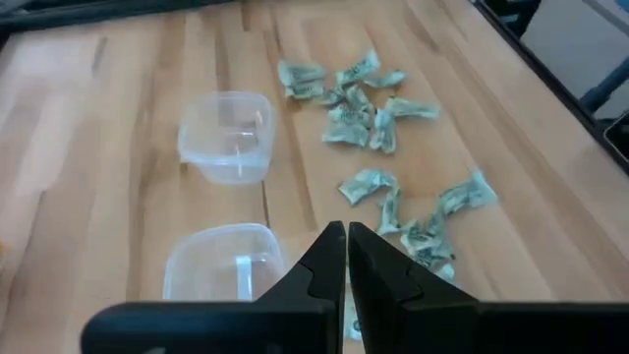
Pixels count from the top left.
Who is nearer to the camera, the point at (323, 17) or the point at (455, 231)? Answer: It's the point at (455, 231).
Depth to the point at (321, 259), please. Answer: The camera is 7.7 cm from the point at (321, 259).
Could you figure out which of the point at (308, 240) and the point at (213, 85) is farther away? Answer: The point at (213, 85), I'd say.
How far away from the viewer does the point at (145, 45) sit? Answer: About 46.5 cm from the camera.
